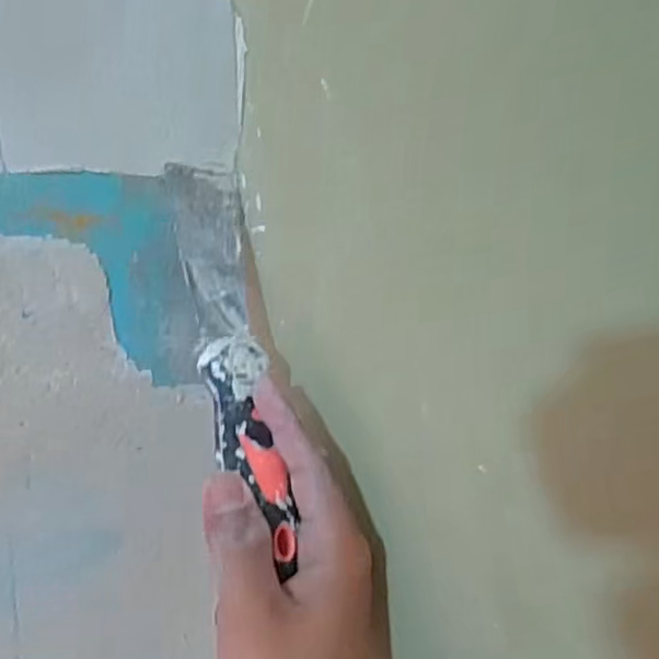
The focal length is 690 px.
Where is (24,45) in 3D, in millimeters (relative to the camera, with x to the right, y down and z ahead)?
(-122, -113, 275)

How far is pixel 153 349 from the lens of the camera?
13.16 inches

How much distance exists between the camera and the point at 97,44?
295 mm

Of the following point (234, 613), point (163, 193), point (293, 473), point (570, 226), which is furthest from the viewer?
point (570, 226)

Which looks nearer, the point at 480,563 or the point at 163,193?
the point at 480,563

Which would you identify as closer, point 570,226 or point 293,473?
point 293,473

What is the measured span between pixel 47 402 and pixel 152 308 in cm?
6.4

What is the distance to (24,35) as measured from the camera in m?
0.274

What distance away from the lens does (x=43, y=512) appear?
310 millimetres

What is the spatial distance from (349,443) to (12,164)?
18.7 centimetres

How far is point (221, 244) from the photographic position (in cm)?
32.9

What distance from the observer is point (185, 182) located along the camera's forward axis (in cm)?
32.7

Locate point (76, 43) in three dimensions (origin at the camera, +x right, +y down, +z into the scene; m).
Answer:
(-0.106, -0.120, 0.289)

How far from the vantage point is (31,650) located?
1.038 ft

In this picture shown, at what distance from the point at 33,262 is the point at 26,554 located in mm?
130

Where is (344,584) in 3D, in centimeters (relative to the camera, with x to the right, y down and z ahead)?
(0.6, 10.0, 27.2)

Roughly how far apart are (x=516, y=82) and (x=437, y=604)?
322 millimetres

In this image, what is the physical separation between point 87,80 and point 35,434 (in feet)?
0.506

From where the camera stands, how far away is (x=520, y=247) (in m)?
0.429

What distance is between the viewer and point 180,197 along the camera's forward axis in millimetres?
323

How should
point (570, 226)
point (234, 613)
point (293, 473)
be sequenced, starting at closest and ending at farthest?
point (234, 613)
point (293, 473)
point (570, 226)

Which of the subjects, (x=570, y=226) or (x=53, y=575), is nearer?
(x=53, y=575)

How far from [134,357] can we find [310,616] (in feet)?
0.476
